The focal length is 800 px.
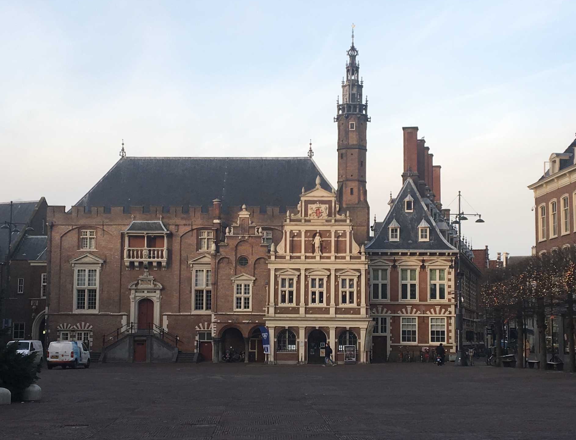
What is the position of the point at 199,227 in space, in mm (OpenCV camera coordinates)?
(-7338, 633, 66314)

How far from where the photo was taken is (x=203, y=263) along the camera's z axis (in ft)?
217

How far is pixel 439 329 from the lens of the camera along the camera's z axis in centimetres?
6384

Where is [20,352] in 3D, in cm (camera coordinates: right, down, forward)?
(-817, 406, 2445)

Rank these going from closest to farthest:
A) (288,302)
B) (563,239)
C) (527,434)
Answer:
(527,434) < (563,239) < (288,302)

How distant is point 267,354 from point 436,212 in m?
23.2

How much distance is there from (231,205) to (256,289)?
8.56 m

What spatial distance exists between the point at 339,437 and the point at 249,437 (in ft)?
5.93

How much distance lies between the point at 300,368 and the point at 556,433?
3691 centimetres

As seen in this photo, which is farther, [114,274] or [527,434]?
[114,274]

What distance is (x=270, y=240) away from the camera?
66.4m

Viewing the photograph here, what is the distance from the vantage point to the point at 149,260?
216 ft

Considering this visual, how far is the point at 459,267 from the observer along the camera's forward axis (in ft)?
179

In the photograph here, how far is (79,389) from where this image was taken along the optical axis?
30218 millimetres

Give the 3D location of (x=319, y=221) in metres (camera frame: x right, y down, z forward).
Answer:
(2.43, 0.10, 62.41)

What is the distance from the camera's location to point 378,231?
232 feet

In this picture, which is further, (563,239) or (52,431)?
(563,239)

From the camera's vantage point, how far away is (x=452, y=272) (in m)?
64.2

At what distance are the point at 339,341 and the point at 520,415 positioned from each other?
42.7m

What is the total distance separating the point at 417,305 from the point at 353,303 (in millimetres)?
5853

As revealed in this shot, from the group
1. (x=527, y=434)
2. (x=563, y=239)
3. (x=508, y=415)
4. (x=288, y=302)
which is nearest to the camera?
(x=527, y=434)

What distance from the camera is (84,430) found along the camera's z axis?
56.6ft

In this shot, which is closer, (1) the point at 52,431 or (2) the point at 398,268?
(1) the point at 52,431
